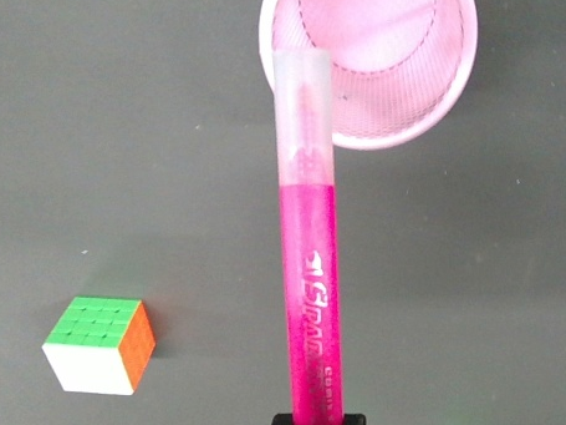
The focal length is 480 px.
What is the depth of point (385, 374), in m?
0.486
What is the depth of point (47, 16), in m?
0.282
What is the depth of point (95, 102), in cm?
31.5
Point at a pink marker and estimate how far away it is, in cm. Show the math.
Pixel: (306, 182)
Opposite edges: (283, 274), (336, 272)
Apparent span = sqrt((336 - 283)**2 + (274 - 272)**2) = 53 px
Physical span ~ 1.5 cm
Depth = focal length * physical span / apparent span = 480 * 1.5 / 53 = 13.6 cm
